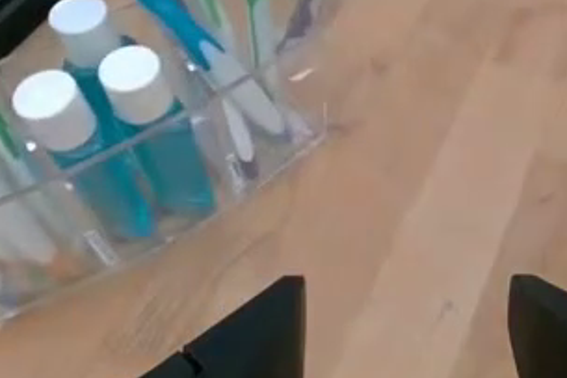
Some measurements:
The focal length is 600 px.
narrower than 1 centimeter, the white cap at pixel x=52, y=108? No
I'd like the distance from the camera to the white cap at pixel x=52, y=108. About 209 millimeters
